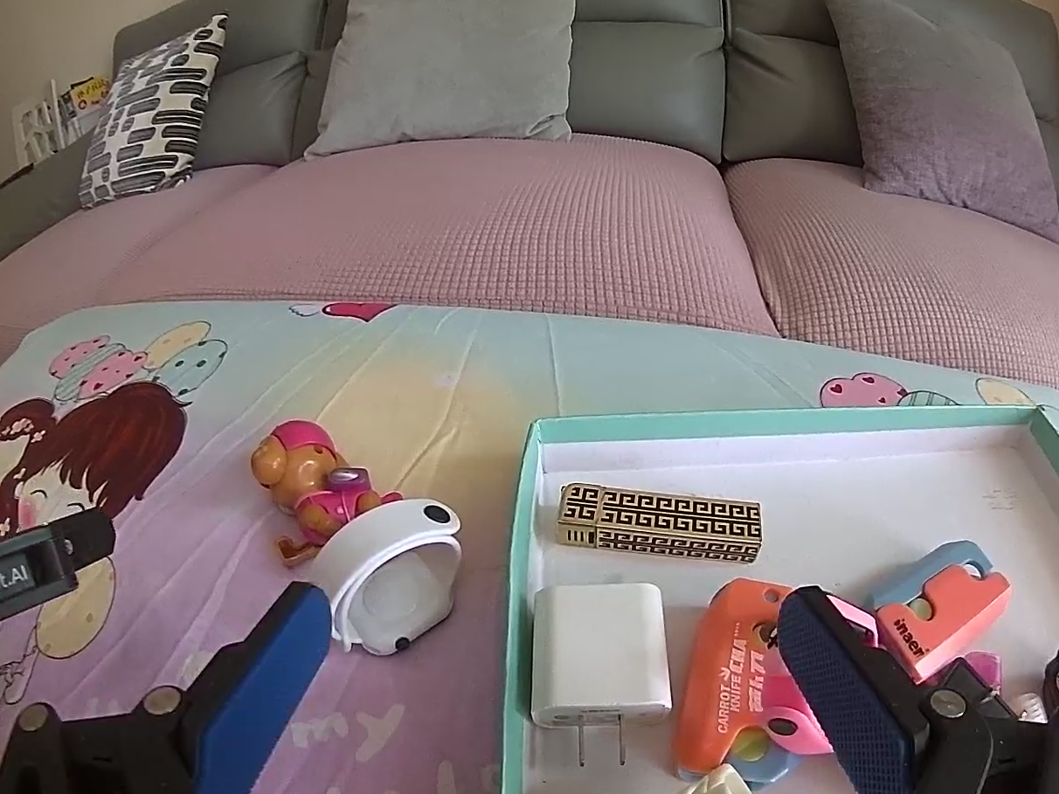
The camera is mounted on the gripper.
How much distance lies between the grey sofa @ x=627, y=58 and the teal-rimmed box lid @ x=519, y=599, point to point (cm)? Close to 83.8 cm.
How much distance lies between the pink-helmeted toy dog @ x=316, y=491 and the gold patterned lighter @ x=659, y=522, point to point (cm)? Close to 13.9 cm.
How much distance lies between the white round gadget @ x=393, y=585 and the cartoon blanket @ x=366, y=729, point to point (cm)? Close to 5.5 cm.
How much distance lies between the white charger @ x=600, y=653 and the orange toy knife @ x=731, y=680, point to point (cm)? Close to 4.2 cm.
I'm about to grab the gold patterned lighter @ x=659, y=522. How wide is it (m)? Approximately 0.024 m.
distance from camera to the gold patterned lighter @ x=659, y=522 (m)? About 0.198 m from the camera.
